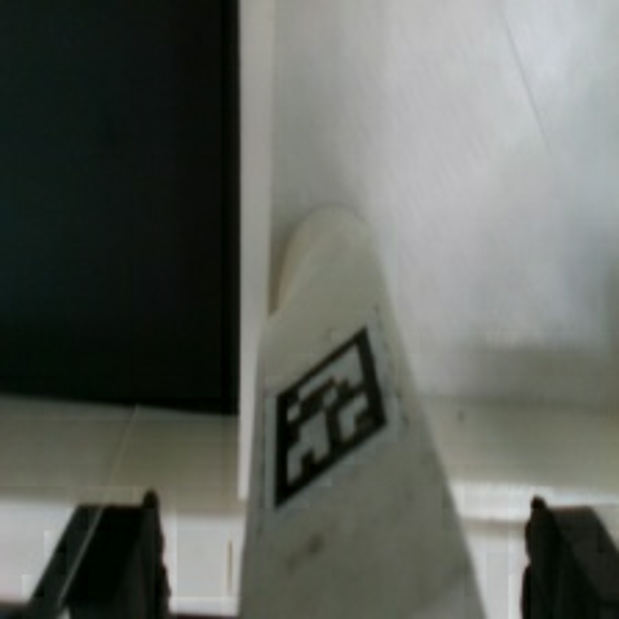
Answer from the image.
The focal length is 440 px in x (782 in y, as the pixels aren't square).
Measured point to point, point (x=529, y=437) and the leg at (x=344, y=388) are 8.6 cm apart.
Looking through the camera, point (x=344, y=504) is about 6.9 cm away.
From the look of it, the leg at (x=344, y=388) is 8.3 cm from the camera.
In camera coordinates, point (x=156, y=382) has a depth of 14.3 cm.
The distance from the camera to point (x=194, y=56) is 12.0 cm.
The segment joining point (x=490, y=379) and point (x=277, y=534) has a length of 10.1 cm.
